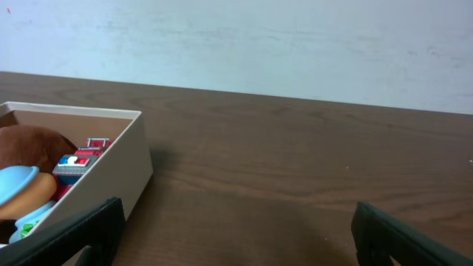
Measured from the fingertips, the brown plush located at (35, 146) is 28 cm away.
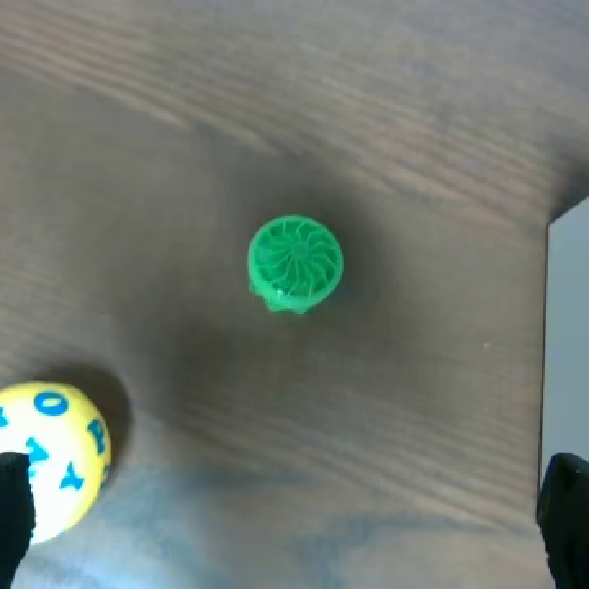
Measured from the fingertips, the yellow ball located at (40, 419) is 15 cm away.
